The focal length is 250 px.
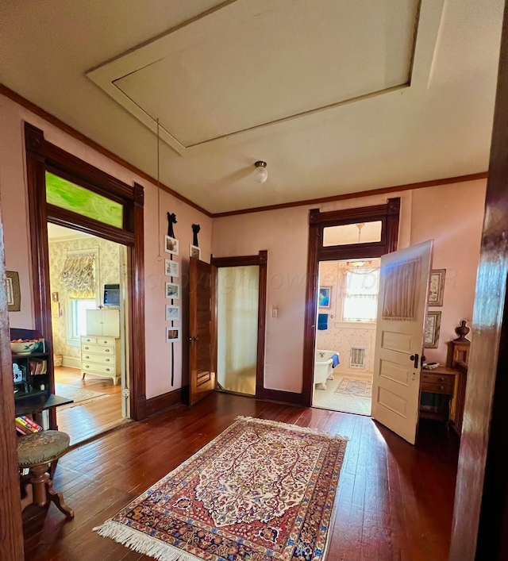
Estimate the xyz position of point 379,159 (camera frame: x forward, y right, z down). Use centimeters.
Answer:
(261, 130, -126)

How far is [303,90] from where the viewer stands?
1.75 meters

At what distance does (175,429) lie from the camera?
2.79 metres

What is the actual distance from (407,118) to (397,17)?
0.87 m

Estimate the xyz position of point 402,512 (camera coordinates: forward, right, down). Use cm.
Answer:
(172, 101, 158)

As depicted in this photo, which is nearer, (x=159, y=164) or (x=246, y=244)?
(x=159, y=164)

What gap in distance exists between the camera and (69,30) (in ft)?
4.61

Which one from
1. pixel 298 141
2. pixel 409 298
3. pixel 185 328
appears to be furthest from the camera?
pixel 185 328

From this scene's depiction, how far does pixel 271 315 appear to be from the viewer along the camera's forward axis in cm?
385

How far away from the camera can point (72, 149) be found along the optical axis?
229cm

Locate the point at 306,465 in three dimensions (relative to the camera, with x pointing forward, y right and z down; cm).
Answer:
(217, 45, 159)

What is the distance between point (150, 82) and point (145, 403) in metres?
3.17

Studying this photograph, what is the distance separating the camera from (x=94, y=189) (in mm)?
2586

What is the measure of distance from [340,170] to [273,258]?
4.95 ft

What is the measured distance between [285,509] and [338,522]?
34cm

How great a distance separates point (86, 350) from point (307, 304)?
421cm

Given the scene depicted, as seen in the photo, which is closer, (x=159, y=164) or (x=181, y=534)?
(x=181, y=534)

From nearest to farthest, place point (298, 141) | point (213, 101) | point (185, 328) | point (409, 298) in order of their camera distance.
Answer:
point (213, 101) → point (298, 141) → point (409, 298) → point (185, 328)

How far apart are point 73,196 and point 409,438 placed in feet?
13.5

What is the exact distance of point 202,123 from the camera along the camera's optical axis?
211cm

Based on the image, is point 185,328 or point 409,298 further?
point 185,328

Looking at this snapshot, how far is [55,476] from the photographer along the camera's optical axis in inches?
79.4

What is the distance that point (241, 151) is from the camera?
2.52 metres
